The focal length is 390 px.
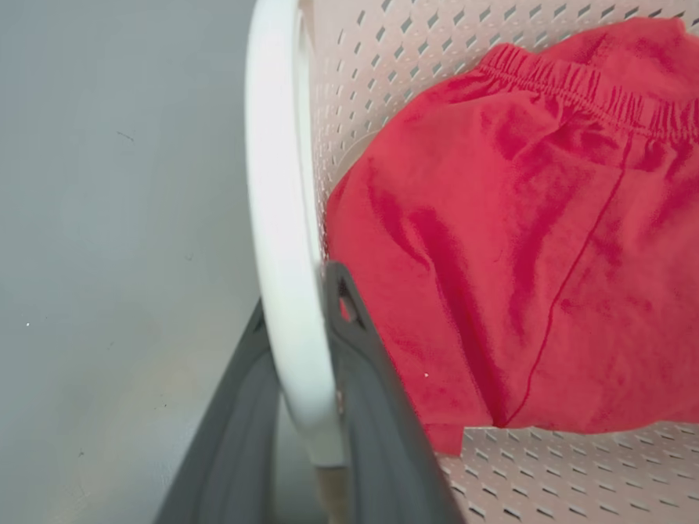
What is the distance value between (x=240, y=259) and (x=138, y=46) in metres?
0.25

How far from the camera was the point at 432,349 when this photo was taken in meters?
0.17

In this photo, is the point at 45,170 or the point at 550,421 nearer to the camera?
the point at 550,421

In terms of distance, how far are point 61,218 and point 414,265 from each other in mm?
359

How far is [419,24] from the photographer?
154 mm

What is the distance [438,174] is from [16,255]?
0.40m

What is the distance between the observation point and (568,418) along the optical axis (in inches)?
6.64

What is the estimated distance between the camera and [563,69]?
0.17m

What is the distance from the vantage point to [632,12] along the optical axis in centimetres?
18.5

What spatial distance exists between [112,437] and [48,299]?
145mm

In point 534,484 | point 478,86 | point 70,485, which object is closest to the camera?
point 534,484

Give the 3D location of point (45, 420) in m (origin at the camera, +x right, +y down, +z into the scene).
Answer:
(-0.281, 0.149, 0.316)

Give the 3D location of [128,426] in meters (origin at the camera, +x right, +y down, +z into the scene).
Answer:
(-0.205, 0.155, 0.333)

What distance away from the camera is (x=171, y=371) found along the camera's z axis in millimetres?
345

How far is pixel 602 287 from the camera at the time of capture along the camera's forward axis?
0.557ft

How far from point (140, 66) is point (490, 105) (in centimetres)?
36.5

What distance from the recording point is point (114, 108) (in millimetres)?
357

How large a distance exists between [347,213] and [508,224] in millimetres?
68

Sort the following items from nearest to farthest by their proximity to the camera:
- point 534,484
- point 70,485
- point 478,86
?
point 534,484, point 478,86, point 70,485

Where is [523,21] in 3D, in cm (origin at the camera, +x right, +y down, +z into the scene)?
(7.6, -10.6, 17.4)

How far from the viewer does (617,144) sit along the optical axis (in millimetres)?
169

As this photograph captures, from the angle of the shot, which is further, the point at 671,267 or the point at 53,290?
the point at 53,290

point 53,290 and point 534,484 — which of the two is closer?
point 534,484
